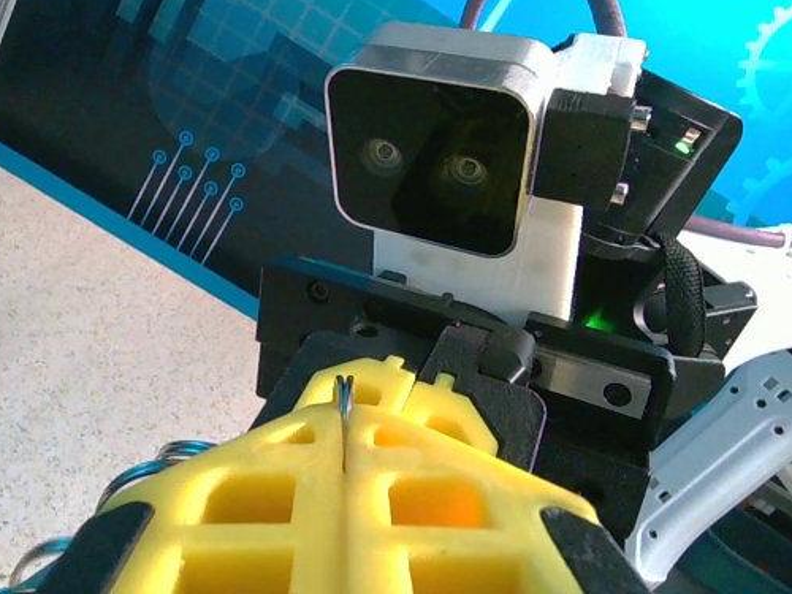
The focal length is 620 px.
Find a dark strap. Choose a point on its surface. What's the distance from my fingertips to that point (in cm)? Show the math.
Where the fingertips would meet: at (345, 439), depth ≈ 9.3 cm
Dark strap: at (683, 276), depth ≈ 21.5 cm
Ahead = object depth - fingertip depth = 21.5 - 9.3 = 12.2 cm
Right of the fingertips ≈ 12.0 cm
Down from the fingertips ≈ -1.2 cm
Total distance = √(ahead² + right² + down²) = √(12.2² + 12.0² + (-1.2)²) = 17.2 cm
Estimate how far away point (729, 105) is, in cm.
64.9
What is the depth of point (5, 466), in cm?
42.2
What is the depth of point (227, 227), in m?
0.771
